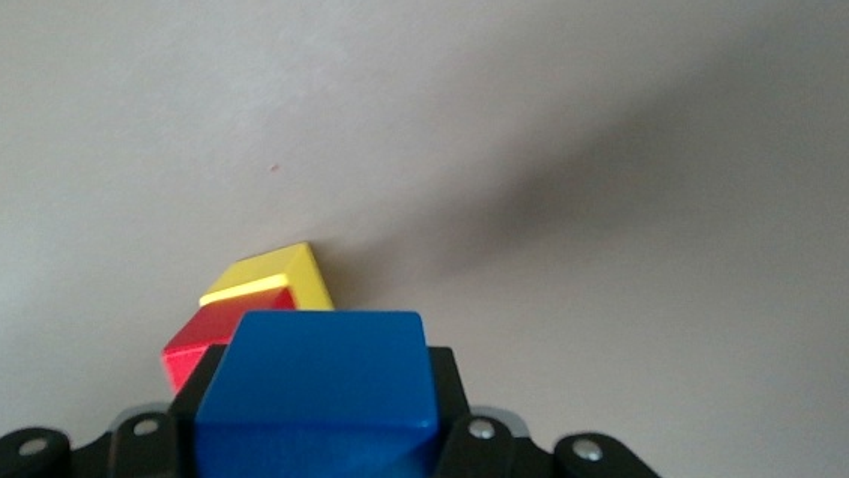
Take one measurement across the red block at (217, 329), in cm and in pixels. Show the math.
Physical size ≈ 6.3 cm
Opposite edges: (166, 366), (275, 288)
Apparent size = sqrt((275 - 166)^2 + (366 - 288)^2) = 134 px
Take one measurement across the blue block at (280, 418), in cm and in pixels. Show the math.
Physical size ≈ 4.8 cm
Opposite edges: (196, 418), (436, 418)
Apparent size = 436 - 196 = 240 px
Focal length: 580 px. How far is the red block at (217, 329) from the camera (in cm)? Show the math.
Depth = focal length * physical size / apparent size = 580 * 6.3 / 134 = 27.3 cm
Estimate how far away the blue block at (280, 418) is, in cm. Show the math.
Depth = focal length * physical size / apparent size = 580 * 4.8 / 240 = 11.6 cm
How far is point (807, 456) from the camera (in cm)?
32.9
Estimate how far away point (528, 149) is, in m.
0.313
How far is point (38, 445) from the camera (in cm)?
10.7
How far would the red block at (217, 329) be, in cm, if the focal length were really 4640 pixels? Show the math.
Depth = focal length * physical size / apparent size = 4640 * 6.3 / 134 = 218.1 cm
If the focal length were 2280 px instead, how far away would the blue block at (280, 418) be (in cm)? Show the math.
Depth = focal length * physical size / apparent size = 2280 * 4.8 / 240 = 45.6 cm
